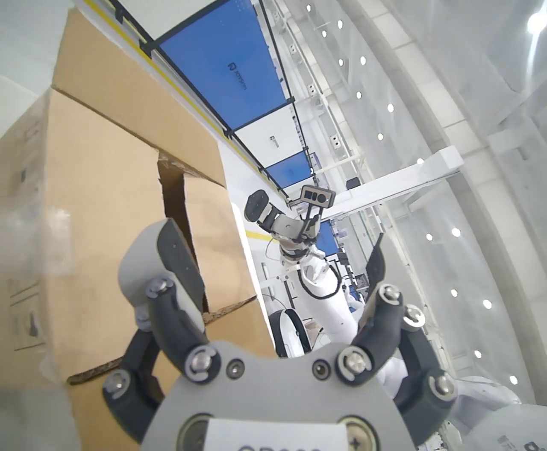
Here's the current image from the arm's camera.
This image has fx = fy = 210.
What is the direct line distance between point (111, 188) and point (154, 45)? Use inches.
97.3 inches
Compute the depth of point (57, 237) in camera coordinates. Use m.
0.133 metres
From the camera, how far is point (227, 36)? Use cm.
188.4 centimetres
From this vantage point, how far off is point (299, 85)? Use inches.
213.7 inches
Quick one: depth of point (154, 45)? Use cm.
175.4 centimetres
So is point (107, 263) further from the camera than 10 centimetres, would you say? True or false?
true
